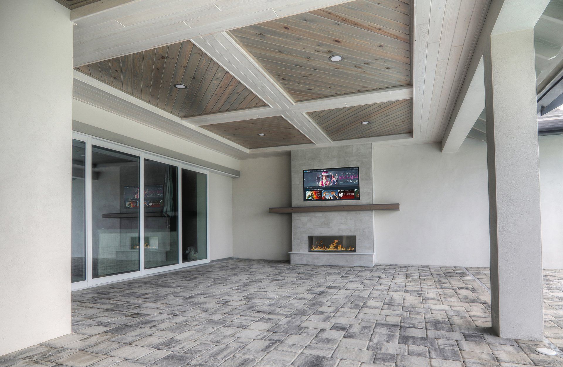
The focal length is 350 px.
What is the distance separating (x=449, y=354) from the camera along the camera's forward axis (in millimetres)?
2811

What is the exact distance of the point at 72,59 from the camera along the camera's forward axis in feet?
11.3

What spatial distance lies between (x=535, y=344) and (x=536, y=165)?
1514 millimetres

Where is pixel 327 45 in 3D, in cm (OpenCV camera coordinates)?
(52, -155, 398)

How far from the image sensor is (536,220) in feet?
10.0

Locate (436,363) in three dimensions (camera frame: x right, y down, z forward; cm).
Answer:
(116, 135, 265)

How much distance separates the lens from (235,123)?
7008 millimetres

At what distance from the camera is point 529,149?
3117 millimetres

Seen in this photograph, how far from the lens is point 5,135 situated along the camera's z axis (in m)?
2.87

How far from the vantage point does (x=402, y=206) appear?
8.69 meters

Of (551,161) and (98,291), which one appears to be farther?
(551,161)

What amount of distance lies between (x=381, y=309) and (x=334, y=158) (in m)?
5.20

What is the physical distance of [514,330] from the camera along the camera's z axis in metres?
3.11

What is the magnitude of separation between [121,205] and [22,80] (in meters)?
3.49

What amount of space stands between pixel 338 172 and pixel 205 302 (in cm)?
525

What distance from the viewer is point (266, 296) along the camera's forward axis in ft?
16.5

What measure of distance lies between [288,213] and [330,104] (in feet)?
14.9

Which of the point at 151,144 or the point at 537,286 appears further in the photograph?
the point at 151,144

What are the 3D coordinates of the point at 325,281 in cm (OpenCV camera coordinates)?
(78, 174, 630)

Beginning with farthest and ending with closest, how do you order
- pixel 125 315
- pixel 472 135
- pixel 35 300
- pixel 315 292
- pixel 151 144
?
pixel 472 135, pixel 151 144, pixel 315 292, pixel 125 315, pixel 35 300

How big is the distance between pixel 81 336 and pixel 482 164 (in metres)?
8.33

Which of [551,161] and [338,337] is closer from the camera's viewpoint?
[338,337]

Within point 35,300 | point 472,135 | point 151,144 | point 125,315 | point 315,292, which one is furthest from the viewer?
point 472,135
